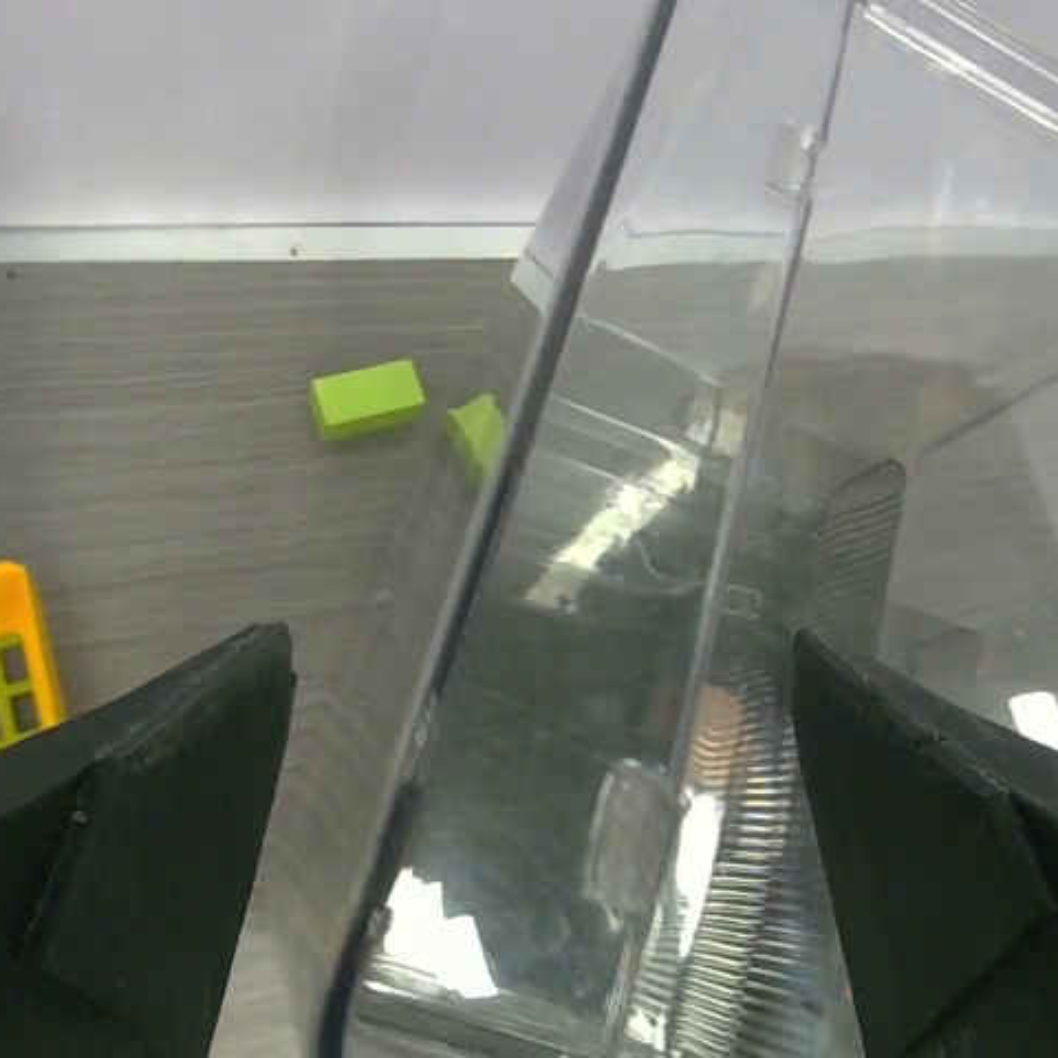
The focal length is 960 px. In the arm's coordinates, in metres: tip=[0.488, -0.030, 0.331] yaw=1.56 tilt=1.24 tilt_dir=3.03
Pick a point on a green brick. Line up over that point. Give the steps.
Green brick: pixel (369, 397)
Spot straight below the gripper: (536, 649)
Gap right in the picture ≈ -0.007 m
Gap up in the picture ≈ 0.189 m
Picture right, in the arm's axes = (cos(yaw), sin(yaw)) = (cos(1.56), sin(1.56)) = (0.011, 1.000)
Picture up, in the arm's axes = (-sin(yaw), cos(yaw)) = (-1.000, 0.011)
Move = gap right × picture right + gap up × picture up = -0.007 × (0.011, 1.000) + 0.189 × (-1.000, 0.011) = (-0.189, -0.005) m
Goal = tip + move = (0.488, -0.030) + (-0.189, -0.005) = (0.299, -0.035) m
Distance to move = √((-0.189)² + (-0.005)²) = 0.189 m
Already lined up (within 0.02 m)? 0.189 ≥ 0.02, so no
